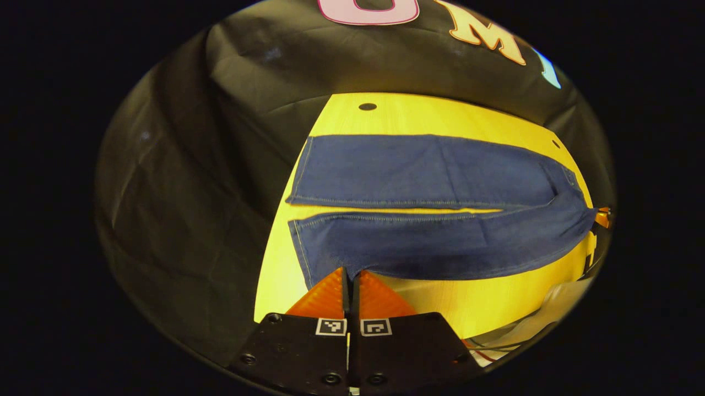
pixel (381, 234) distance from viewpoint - 235 mm
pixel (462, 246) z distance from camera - 204 mm
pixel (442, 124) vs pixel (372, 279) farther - pixel (442, 124)
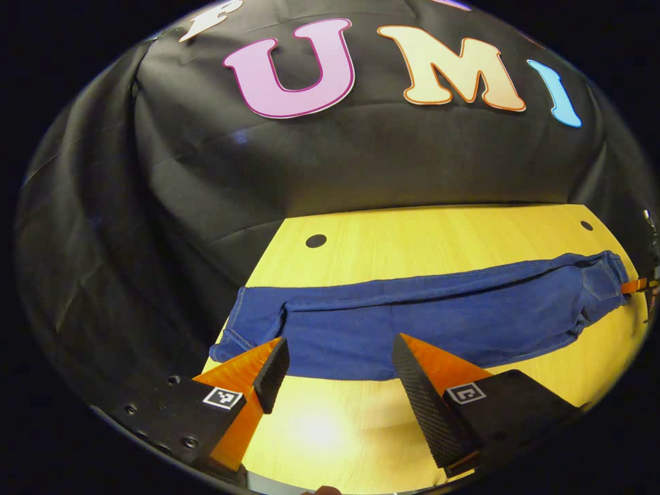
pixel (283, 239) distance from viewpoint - 605 mm
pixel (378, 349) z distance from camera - 278 mm
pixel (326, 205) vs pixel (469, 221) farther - pixel (326, 205)
